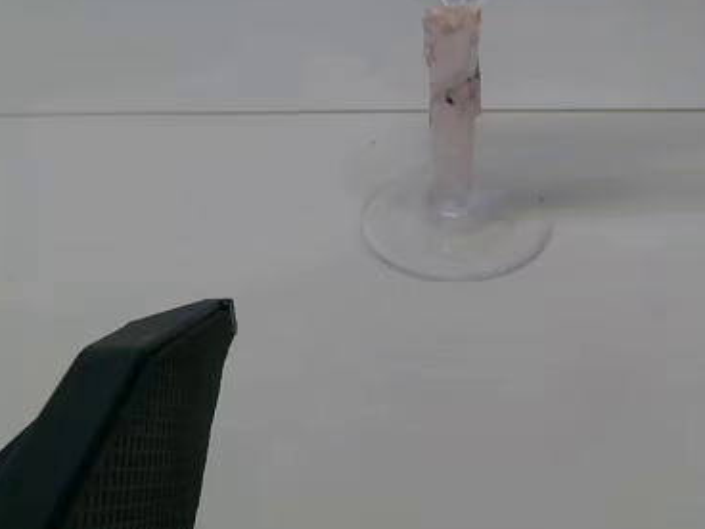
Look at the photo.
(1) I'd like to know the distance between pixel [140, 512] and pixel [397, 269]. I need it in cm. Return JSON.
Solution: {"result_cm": 18.5}
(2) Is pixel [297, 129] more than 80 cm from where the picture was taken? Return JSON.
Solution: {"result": false}
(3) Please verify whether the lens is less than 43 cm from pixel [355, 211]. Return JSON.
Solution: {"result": true}
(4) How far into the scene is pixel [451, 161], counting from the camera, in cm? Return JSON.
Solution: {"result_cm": 25.5}
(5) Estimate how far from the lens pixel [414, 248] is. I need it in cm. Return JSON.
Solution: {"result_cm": 25.8}
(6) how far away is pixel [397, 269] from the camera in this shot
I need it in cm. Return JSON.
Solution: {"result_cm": 25.1}
